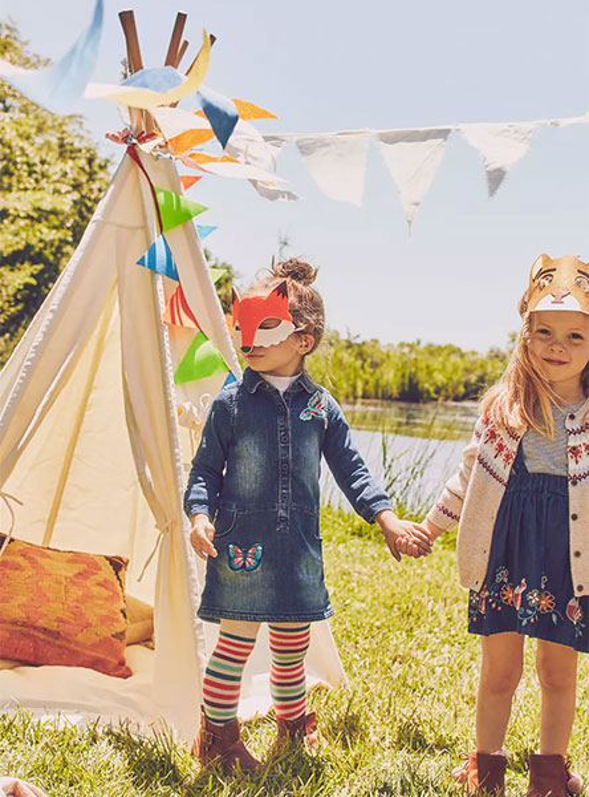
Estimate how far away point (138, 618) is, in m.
3.506
